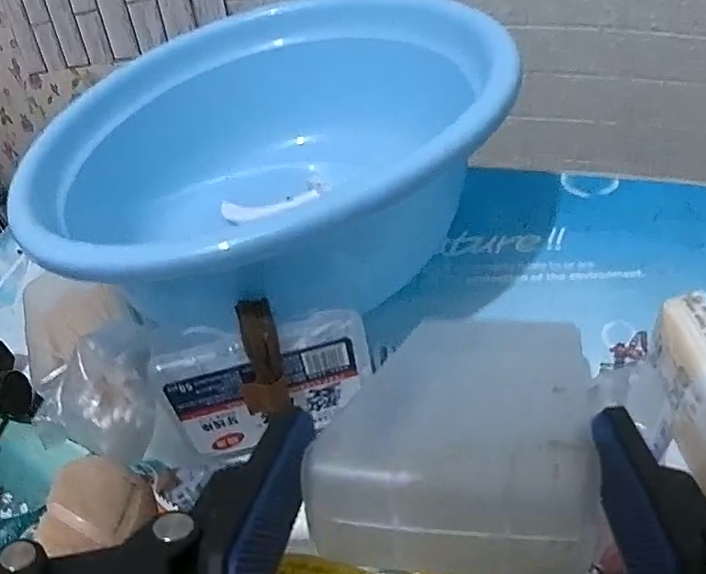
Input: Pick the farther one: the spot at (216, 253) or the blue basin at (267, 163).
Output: blue basin at (267, 163)
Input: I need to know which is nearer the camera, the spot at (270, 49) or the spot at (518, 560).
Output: spot at (518, 560)
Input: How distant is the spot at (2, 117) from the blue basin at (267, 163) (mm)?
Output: 1250
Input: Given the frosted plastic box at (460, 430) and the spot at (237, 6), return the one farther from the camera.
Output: spot at (237, 6)
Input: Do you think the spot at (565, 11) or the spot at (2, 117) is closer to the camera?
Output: spot at (565, 11)
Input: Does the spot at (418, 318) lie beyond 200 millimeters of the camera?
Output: yes
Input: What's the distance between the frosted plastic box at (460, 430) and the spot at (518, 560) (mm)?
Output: 31
